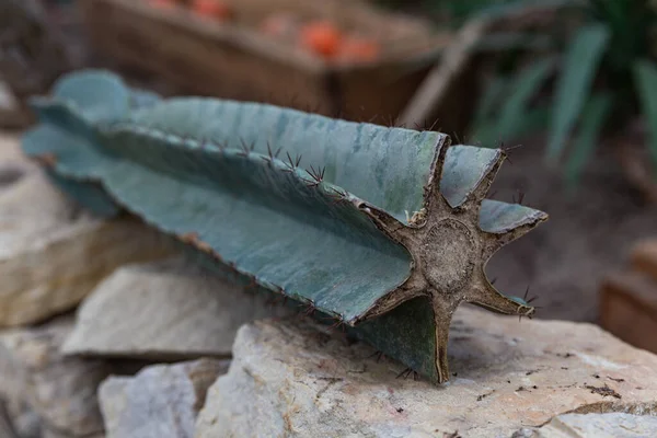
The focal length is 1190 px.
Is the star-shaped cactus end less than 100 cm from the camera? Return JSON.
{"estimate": true}
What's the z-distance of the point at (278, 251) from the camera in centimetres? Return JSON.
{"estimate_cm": 78.4}
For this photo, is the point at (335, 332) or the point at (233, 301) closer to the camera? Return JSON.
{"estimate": "point at (335, 332)"}
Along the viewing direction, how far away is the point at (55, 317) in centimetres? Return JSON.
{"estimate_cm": 106.0}
